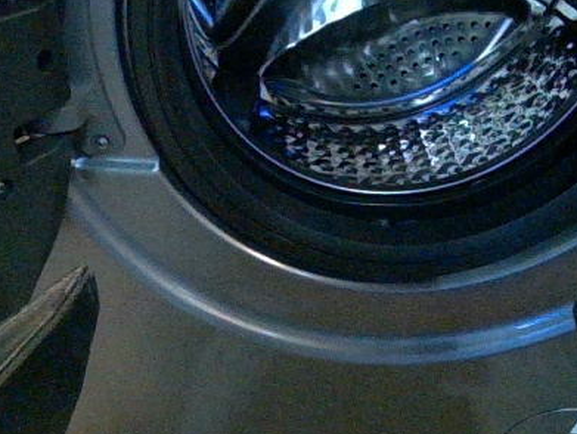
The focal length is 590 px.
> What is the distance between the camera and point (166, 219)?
approximately 41.9 centimetres
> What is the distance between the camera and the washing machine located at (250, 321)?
approximately 47.0 centimetres
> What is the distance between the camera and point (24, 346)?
approximately 7.6 centimetres
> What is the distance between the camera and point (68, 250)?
approximately 43.0 centimetres
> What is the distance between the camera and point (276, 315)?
approximately 47.3 centimetres
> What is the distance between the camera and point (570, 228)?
approximately 43.2 centimetres
